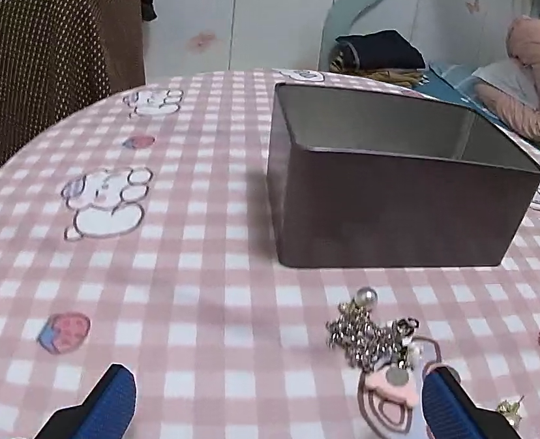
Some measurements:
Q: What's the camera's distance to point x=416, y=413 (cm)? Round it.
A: 14
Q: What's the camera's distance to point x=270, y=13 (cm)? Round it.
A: 143
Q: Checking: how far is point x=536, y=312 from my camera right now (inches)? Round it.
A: 7
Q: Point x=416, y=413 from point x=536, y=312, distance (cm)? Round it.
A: 11
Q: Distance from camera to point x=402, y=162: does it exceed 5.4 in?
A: Yes.
